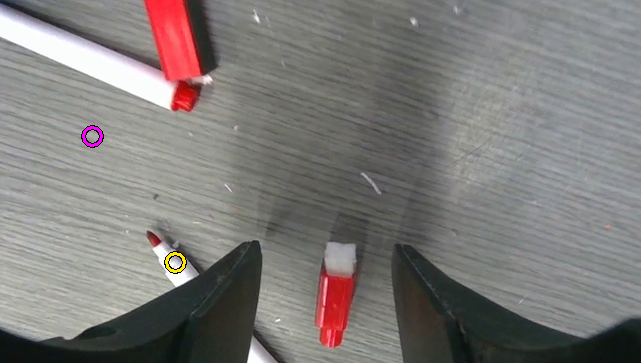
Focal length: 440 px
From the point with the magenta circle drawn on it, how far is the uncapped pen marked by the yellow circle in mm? 52 mm
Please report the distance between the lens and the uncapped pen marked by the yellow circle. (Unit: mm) 159 mm
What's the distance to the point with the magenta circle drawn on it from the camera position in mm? 148 mm
